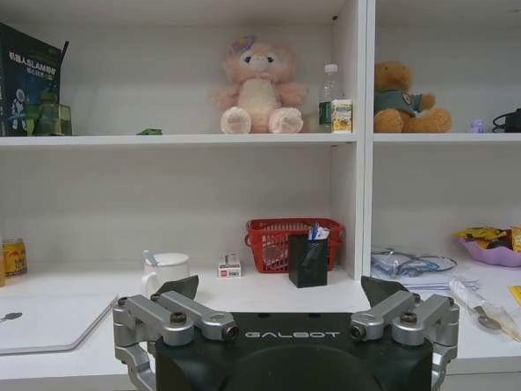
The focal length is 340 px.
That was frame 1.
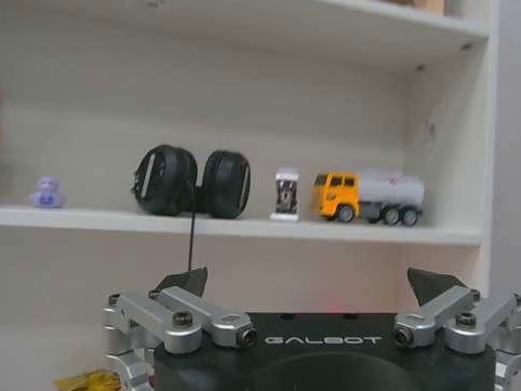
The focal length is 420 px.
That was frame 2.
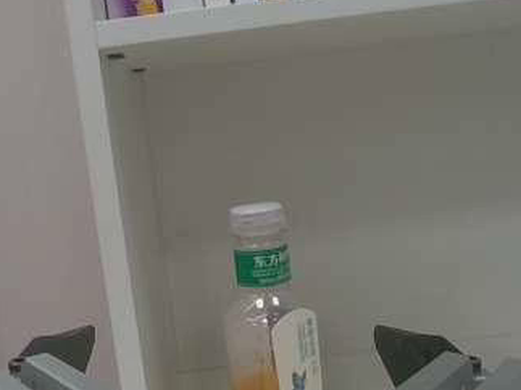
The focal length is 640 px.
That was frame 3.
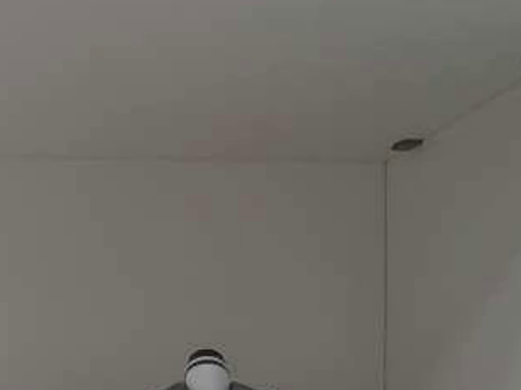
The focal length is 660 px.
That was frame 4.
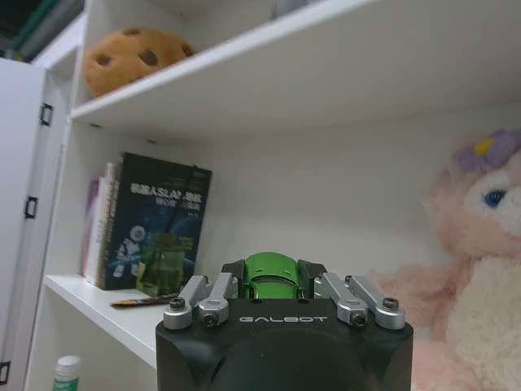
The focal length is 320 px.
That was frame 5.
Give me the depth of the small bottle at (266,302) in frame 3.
~46.2 centimeters
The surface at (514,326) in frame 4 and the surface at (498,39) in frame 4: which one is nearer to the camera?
the surface at (498,39) in frame 4
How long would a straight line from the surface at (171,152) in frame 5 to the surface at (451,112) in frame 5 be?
~63.9 centimeters
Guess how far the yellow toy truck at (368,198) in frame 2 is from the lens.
~72.7 centimeters
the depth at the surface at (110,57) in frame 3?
~45.9 centimeters
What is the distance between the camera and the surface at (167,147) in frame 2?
~58.6 centimeters
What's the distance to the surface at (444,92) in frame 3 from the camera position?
~68.3 centimeters
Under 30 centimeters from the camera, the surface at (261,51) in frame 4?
yes
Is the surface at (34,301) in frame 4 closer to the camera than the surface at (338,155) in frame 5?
yes
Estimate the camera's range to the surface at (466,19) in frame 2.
~71.6 centimeters
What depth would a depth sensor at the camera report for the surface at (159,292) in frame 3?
~60.2 centimeters
